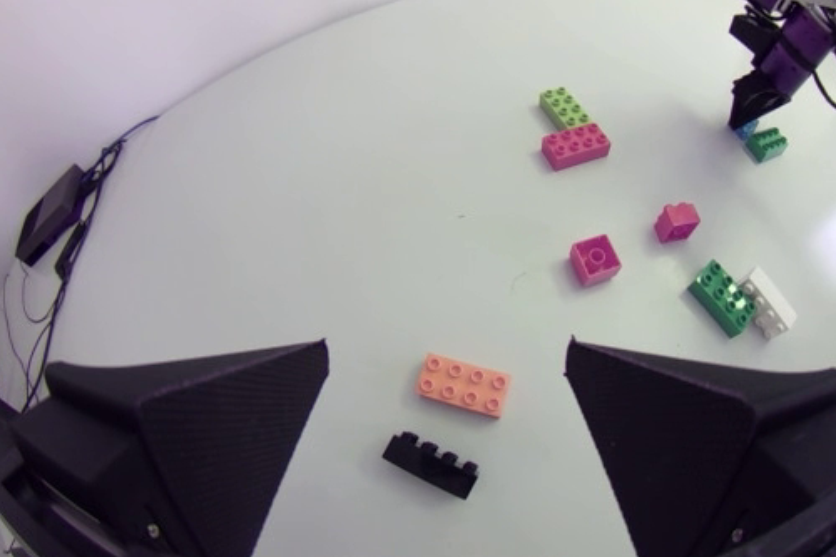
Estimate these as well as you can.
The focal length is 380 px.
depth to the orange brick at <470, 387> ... 25.2 cm.
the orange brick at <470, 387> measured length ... 6.1 cm.
